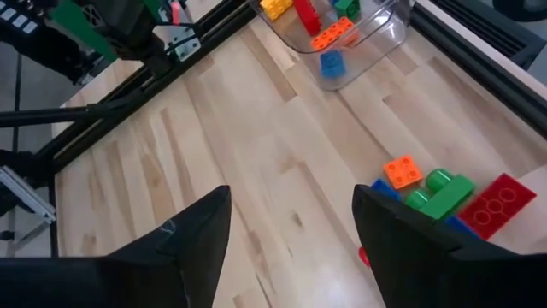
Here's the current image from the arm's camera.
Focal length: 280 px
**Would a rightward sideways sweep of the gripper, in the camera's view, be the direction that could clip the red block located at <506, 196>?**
yes

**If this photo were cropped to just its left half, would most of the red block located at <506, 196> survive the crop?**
no

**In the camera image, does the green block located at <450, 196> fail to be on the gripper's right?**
no

